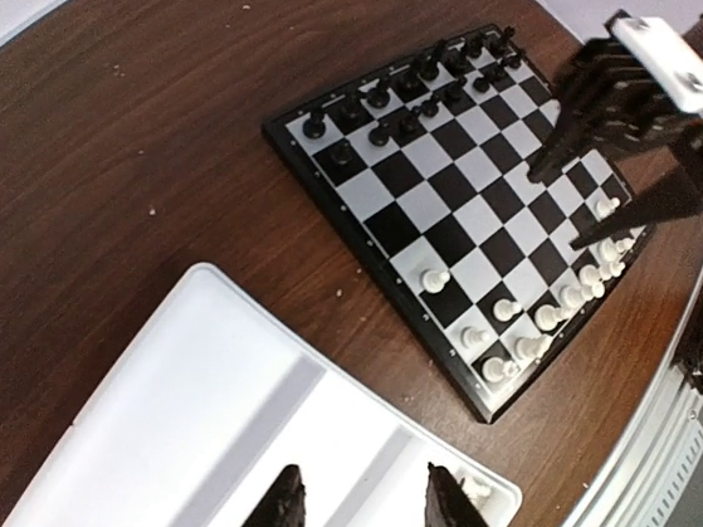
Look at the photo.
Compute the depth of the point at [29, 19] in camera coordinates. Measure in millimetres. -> 316 mm
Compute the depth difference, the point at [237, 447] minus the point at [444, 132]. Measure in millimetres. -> -76 mm
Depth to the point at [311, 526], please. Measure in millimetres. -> 251 mm
